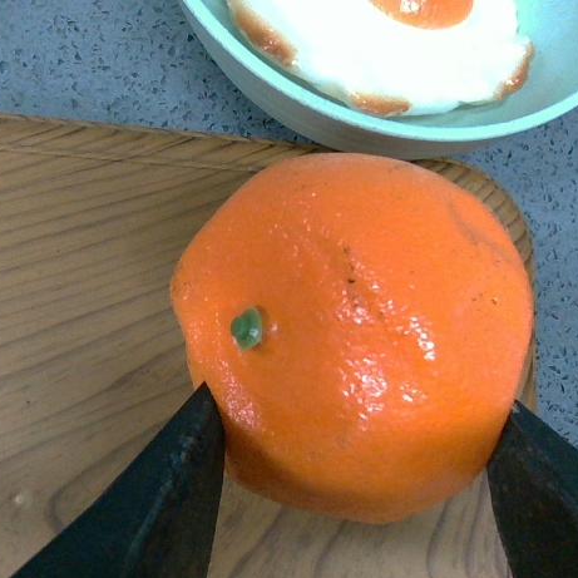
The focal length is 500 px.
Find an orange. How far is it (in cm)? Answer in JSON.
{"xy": [373, 285], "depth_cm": 8.0}
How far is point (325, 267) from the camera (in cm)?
8.1
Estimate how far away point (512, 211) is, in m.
0.158
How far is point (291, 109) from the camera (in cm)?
11.6
